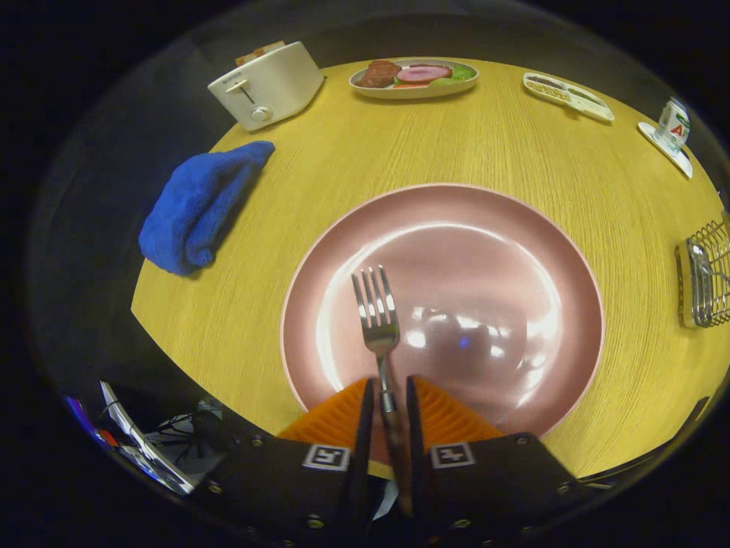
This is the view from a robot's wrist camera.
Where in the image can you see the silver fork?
(377, 315)
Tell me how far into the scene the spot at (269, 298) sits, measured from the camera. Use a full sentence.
From the viewpoint of this photo, the spot at (269, 298) is 7.8 inches away.
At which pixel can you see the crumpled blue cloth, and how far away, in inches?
(200, 206), 7.9 inches
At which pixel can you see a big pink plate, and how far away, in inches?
(509, 229), 5.6 inches
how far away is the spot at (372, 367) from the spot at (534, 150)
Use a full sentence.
Going straight from the spot at (534, 150) to the spot at (372, 367) covers 10.5 inches.
